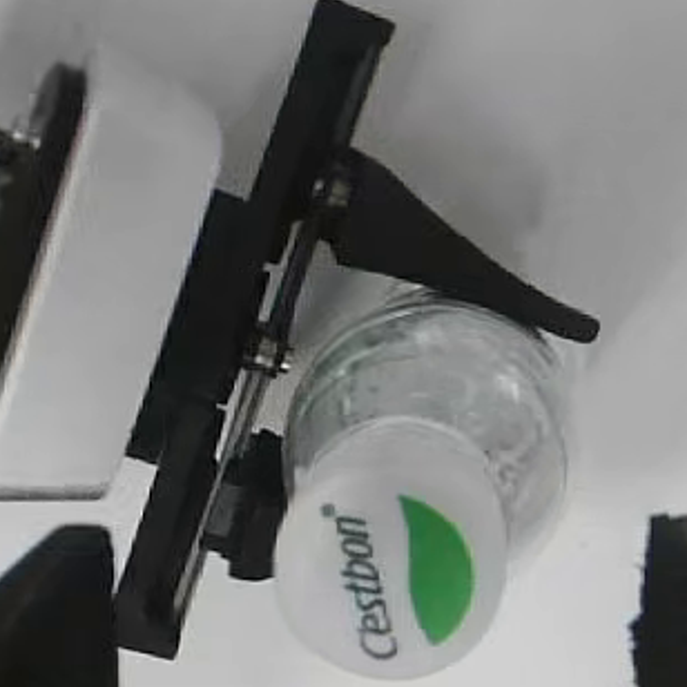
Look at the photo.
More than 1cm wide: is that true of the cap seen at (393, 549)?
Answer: Yes.
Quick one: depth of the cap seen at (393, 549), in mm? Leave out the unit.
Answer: 148
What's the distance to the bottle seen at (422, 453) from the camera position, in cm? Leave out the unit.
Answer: 15.4
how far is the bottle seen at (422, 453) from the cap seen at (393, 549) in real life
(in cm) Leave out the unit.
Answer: 1.4
